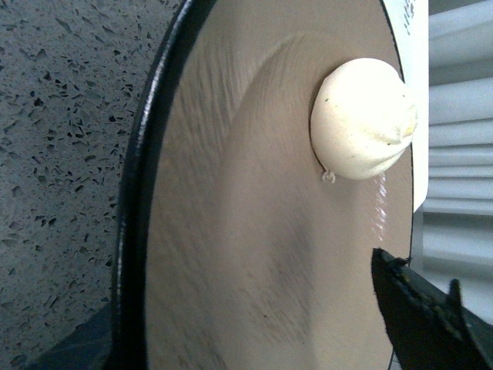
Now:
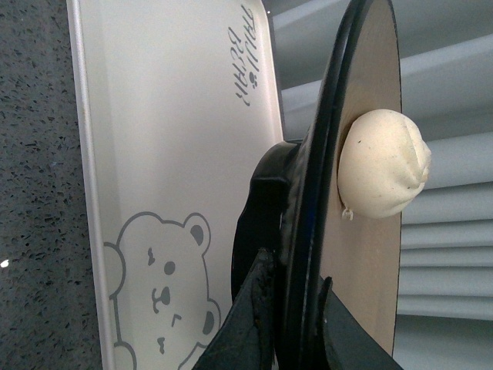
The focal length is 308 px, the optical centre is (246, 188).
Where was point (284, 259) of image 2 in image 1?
on the gripper
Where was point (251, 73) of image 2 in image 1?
[411, 5]
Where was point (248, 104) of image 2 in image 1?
[409, 33]
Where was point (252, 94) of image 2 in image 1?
[411, 22]
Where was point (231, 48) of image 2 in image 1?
out of view
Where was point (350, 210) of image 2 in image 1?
moved
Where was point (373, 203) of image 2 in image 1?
moved
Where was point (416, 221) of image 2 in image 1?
out of view
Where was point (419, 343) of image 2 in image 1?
out of view
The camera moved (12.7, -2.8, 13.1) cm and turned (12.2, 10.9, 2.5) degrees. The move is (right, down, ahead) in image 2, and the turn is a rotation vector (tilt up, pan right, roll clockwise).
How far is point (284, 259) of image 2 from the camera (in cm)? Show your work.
In image 1: it moves with the camera, so can't triangulate
Depth by eye ≈ 7.7 cm
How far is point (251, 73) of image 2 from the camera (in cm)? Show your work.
In image 1: (411, 5)
Lens distortion: small
Corrected for the turn = (411, 5) rotated by (-12.2, -10.9, -2.5) degrees = (325, 90)
Disparity in x = 325 − 251 = 74 px
Pixels from centre = 325 − 246 = 79 px
Depth = (focal length × move right − pixels from centre × move ahead) / disparity = (308 × 12.7 − 79 × 13.1) / 74 = (3911.6 − 1034.9) / 74 = 2876.7 / 74 = 38.9 cm
